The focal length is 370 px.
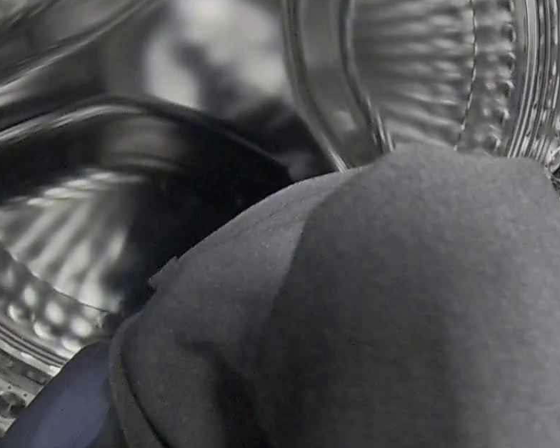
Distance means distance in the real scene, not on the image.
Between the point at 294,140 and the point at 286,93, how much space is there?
0.026 metres

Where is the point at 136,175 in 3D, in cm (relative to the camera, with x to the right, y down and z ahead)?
(-8.2, -2.9, 22.0)

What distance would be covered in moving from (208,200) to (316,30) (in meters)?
0.109

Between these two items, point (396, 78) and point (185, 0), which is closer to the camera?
point (185, 0)

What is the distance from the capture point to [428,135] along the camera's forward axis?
25.1 centimetres

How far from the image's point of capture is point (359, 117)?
8.66 inches

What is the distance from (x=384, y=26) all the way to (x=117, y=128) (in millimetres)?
157

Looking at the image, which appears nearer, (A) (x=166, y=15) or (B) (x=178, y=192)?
(A) (x=166, y=15)

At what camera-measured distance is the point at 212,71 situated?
0.650ft

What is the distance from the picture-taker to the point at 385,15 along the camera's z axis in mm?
207

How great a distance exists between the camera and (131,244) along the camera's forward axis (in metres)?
0.240

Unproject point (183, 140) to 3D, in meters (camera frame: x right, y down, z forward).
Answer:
(-0.052, -0.045, 0.211)

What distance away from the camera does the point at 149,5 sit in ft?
0.598

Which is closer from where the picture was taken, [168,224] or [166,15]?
[166,15]

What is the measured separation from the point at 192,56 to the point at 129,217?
9.7cm

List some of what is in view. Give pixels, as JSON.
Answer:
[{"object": "dark grey garment", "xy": [419, 441]}, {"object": "blue cloth", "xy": [53, 441]}]

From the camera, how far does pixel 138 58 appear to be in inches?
7.61

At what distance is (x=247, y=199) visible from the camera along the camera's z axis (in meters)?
0.226
